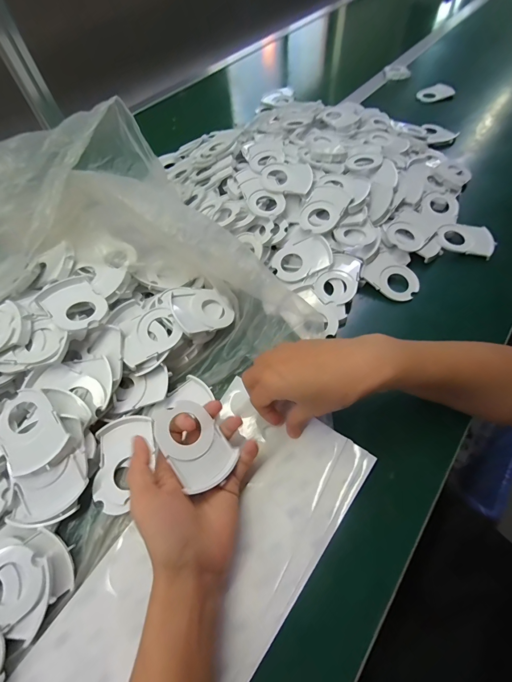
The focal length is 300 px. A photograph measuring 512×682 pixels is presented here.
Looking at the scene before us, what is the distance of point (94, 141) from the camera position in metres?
0.400

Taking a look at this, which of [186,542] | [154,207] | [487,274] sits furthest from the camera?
[487,274]

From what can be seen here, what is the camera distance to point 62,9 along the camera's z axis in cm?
165.1

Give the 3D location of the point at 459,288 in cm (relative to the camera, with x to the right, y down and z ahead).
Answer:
(27.1, -7.0, 40.5)

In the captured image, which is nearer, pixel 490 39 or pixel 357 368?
pixel 357 368

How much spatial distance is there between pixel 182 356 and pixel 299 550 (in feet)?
0.745

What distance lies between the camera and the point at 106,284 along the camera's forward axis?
14.05 inches

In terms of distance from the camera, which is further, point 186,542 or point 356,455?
point 356,455

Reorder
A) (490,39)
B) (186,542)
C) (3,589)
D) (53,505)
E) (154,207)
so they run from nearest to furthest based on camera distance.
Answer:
(186,542), (3,589), (53,505), (154,207), (490,39)

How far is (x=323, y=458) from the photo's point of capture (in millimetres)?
299

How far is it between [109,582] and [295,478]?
182 millimetres

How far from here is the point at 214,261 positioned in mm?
345

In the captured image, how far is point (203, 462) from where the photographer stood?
267mm

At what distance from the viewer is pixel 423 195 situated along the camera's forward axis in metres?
0.463

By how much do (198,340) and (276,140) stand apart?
36.3 centimetres

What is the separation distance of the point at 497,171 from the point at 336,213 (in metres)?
0.381

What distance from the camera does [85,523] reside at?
287 millimetres

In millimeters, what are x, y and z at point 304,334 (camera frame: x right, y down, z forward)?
(59, -7, 366)

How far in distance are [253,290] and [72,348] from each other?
0.212 meters

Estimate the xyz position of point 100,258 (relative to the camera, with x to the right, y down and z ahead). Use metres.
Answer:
(-0.193, -0.102, 0.376)

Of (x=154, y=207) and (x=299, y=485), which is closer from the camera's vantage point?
(x=299, y=485)

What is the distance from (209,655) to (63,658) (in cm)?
12.0

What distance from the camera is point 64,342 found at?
31.0cm
